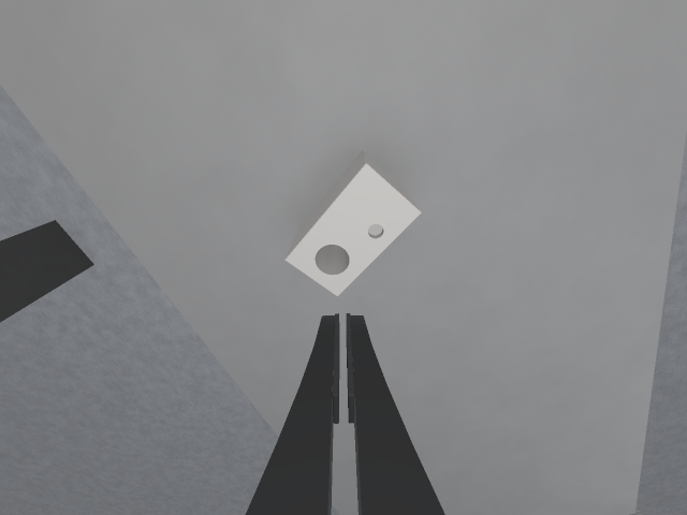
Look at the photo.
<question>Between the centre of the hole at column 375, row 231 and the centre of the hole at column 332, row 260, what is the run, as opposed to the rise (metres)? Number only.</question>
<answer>0.040</answer>
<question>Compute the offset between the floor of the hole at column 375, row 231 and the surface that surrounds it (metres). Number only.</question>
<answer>0.006</answer>
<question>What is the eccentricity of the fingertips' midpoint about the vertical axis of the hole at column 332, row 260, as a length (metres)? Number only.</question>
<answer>0.030</answer>
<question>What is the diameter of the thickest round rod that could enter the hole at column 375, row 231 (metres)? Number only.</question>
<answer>0.011</answer>
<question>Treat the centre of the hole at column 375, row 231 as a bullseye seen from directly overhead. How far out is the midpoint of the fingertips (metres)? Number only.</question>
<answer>0.022</answer>
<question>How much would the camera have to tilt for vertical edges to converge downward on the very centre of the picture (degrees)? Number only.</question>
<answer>27</answer>
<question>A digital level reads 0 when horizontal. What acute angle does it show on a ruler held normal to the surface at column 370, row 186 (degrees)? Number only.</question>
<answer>90</answer>
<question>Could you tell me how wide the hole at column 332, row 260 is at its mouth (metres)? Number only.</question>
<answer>0.027</answer>
